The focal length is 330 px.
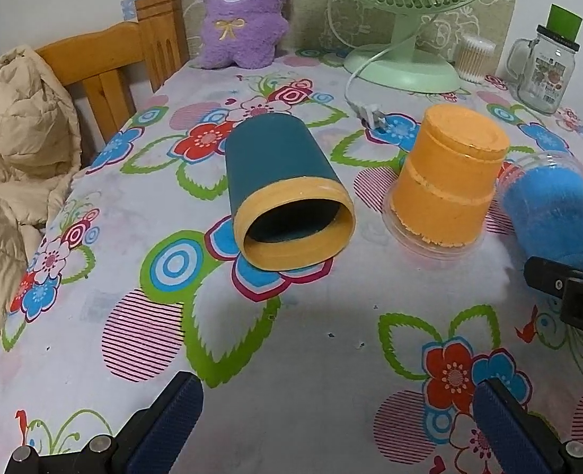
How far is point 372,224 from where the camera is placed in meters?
0.217

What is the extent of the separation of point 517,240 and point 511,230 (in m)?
0.010

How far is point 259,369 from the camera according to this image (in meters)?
0.156

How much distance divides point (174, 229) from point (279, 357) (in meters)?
0.123

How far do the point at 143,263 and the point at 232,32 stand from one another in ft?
1.200

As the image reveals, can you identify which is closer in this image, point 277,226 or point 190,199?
point 277,226

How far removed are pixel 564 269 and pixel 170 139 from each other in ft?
1.132

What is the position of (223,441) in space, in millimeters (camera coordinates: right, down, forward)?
(-36, 95, 131)

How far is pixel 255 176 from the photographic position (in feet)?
0.567

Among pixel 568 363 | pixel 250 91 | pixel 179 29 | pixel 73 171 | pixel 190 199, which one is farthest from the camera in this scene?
pixel 73 171

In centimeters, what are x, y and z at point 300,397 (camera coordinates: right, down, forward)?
(0.3, 7.8, 14.5)

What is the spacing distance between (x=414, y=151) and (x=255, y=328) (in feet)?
0.445

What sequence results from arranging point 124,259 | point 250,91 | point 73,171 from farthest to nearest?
point 73,171
point 250,91
point 124,259

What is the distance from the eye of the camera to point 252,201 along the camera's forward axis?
0.161m

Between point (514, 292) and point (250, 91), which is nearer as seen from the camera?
point (514, 292)

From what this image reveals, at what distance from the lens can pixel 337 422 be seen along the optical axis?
135 millimetres

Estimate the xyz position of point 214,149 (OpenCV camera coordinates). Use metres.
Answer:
(-0.072, -0.082, 0.290)

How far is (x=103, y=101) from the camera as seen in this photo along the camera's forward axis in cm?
54.9

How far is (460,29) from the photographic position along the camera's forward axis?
1.403 feet

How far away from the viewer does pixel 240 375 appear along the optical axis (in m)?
0.154

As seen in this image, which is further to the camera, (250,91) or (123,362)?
(250,91)

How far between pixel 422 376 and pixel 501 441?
0.078m

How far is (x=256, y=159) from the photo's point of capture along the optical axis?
184mm
